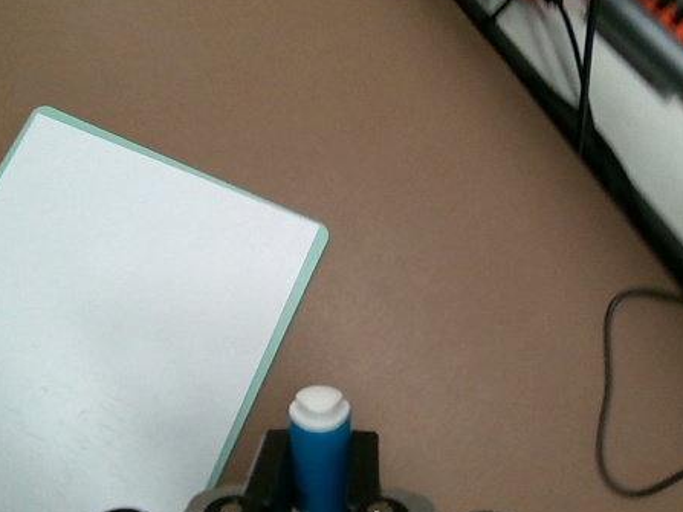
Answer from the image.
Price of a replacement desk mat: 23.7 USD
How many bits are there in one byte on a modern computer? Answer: Eight bits.
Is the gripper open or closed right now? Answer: Closed around an object.
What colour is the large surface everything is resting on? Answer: The surface is brown.
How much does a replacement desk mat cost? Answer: A replacement desk mat costs 23.7 USD.
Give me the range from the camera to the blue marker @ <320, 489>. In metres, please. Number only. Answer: 0.156
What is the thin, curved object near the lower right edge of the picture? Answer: It looks like a dark cable lying in a loop.
